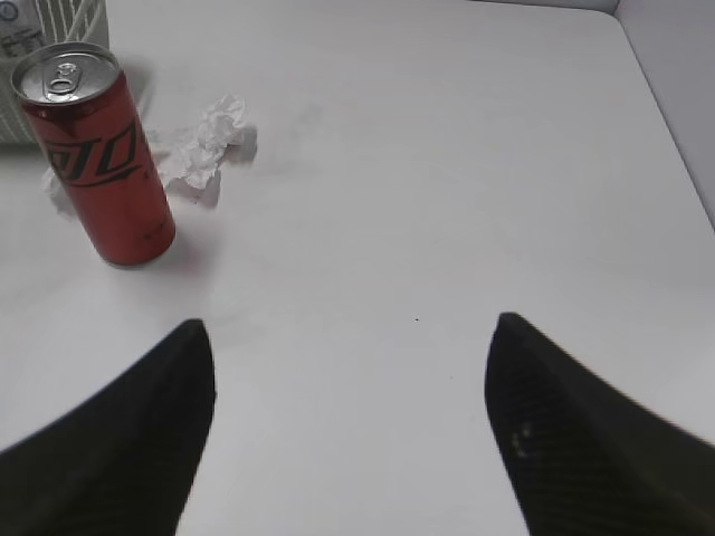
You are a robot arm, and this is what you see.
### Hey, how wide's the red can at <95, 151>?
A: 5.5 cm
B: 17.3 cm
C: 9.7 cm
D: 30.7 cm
A

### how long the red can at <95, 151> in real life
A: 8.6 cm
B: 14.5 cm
B

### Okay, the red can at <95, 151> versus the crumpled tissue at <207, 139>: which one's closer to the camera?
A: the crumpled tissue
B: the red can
B

